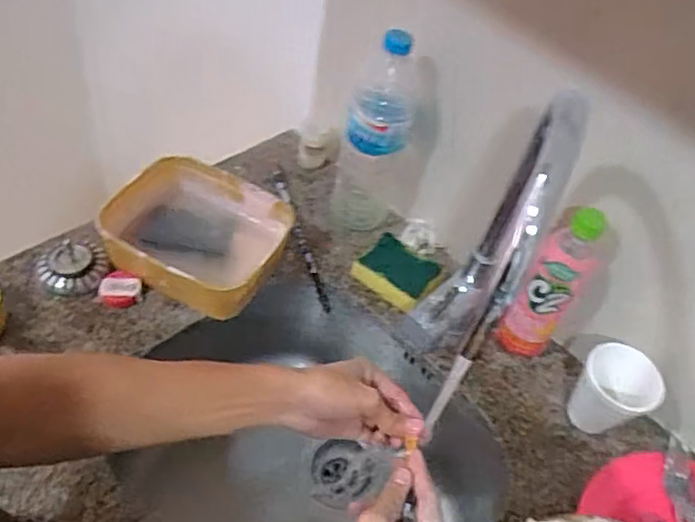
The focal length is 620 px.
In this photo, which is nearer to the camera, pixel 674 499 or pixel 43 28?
pixel 674 499

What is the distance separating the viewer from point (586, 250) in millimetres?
624

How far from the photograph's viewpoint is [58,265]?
0.702m

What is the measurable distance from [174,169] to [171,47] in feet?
1.469

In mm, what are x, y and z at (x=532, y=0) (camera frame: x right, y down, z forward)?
(276, -388, 930)

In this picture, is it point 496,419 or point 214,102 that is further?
point 214,102

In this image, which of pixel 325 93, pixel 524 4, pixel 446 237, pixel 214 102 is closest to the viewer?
pixel 446 237

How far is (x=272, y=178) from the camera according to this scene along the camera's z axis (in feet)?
2.901

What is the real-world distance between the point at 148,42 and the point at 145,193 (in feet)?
1.595

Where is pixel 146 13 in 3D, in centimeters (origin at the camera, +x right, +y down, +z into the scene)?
(-35.8, -44.1, 111.2)

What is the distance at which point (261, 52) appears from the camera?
1043 mm

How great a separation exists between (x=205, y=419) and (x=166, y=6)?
839mm

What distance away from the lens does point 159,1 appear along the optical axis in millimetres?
1082

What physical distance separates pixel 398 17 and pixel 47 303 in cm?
55.0

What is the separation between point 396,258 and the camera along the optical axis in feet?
2.612

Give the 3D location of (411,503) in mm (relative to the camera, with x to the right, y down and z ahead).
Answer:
(49, 187, 481)

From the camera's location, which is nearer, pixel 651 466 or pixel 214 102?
pixel 651 466

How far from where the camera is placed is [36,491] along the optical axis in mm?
560

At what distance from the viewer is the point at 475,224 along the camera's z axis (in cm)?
78.4

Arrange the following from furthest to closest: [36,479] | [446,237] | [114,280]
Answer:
[446,237] → [114,280] → [36,479]

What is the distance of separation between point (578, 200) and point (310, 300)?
34.2cm

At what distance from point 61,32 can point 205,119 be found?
1.042 ft

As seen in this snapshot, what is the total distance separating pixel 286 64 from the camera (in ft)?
3.381
